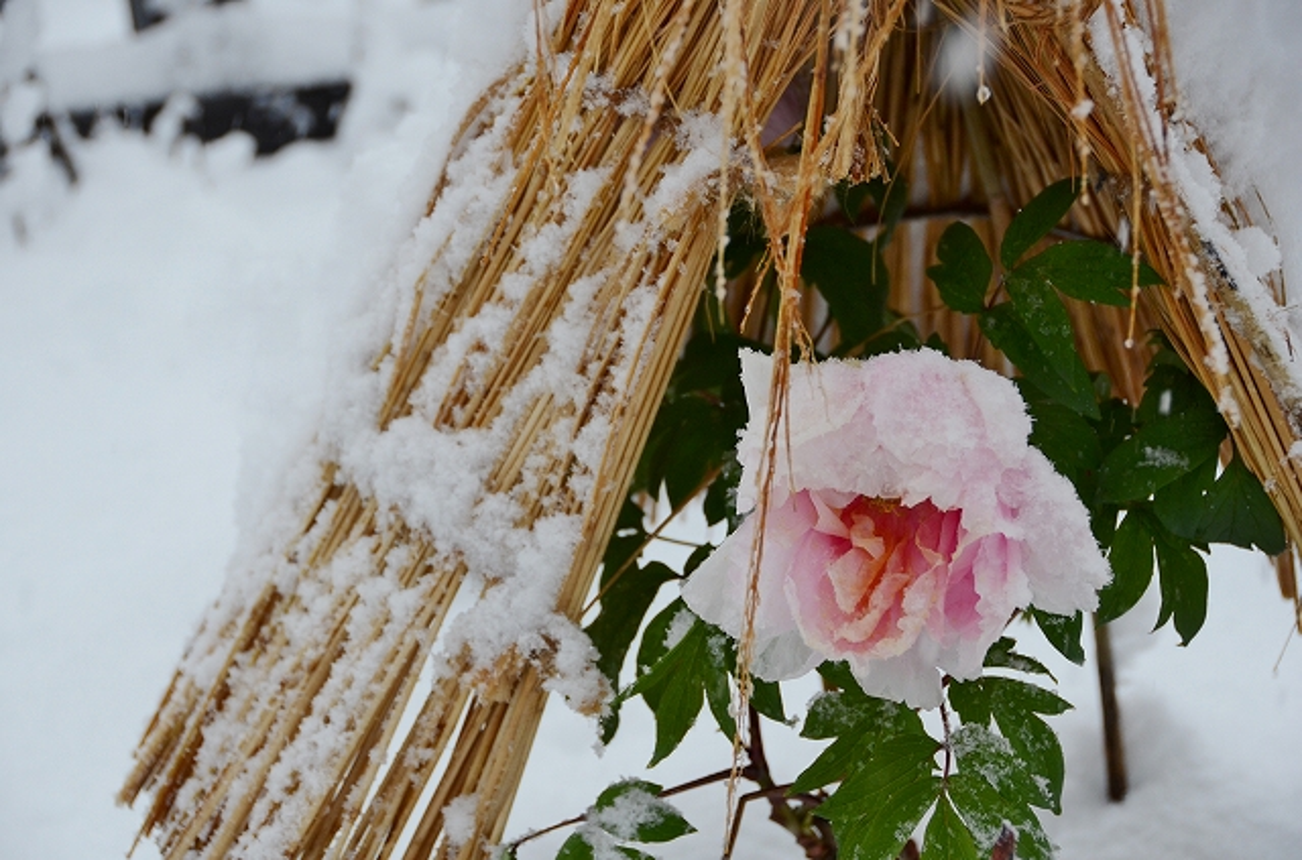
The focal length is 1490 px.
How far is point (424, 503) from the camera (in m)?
0.54
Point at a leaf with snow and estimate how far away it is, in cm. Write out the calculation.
Position in the image: (1087, 271)
Edges: (1018, 267), (1160, 281)
Span in pixels = sqrt((1160 - 1018)^2 + (281 - 267)^2) = 143 px
Actual span: about 5.1 cm
Distance from the camera = focal length * actual span / span in pixels = 1490 * 5.1 / 143 = 53.1 cm
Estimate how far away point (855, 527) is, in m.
0.47
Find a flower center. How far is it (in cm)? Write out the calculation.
Position in the image: (879, 560)
Edges: (843, 641), (908, 505)
Span in pixels = sqrt((908 - 843)^2 + (641 - 505)^2) = 151 px
Actual span: about 4.7 cm
Distance from the camera = focal length * actual span / span in pixels = 1490 * 4.7 / 151 = 46.4 cm
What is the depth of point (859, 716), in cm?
53.5
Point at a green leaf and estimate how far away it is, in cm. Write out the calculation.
Position in the image: (674, 686)
Edges: (654, 765), (684, 610)
Span in pixels = sqrt((684 - 654)^2 + (765 - 610)^2) = 158 px
Actual span: about 5.7 cm
Distance from the camera = focal length * actual span / span in pixels = 1490 * 5.7 / 158 = 53.8 cm
